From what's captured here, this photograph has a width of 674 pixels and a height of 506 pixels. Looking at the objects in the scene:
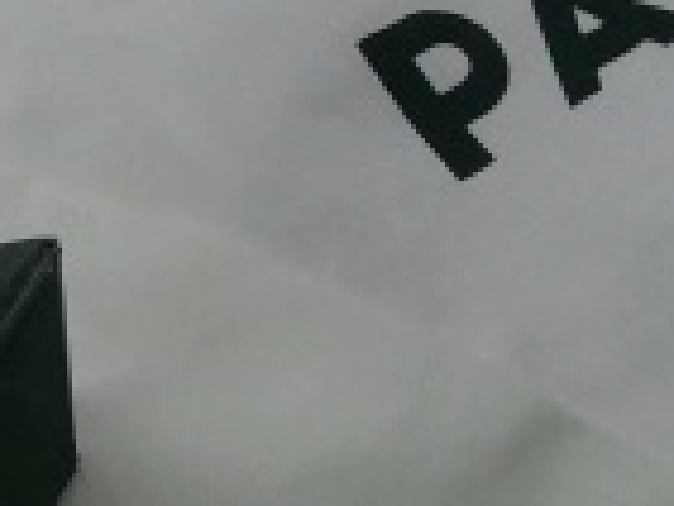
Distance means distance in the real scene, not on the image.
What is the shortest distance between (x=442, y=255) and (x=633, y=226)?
0.025m

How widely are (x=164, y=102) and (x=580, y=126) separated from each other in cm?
5.7

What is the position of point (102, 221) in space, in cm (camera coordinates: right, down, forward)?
(-3.1, -0.4, 13.6)

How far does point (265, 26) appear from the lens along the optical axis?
151mm

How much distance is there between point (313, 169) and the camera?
139 millimetres

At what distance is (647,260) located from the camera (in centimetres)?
13.2

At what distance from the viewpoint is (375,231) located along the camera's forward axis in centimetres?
13.4

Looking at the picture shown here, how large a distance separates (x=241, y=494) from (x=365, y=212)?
0.040 metres

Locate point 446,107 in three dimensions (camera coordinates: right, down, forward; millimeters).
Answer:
(15, -20, 143)

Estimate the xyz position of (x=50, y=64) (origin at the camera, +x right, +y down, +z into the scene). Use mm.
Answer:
(-41, -27, 149)

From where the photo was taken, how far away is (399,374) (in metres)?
0.125

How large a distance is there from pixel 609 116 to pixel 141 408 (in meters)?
0.073

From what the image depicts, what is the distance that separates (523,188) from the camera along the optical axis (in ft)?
0.449

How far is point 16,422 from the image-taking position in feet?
0.280

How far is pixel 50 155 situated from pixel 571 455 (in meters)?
0.079

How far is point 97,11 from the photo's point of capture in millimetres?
153

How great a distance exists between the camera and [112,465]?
12.0cm
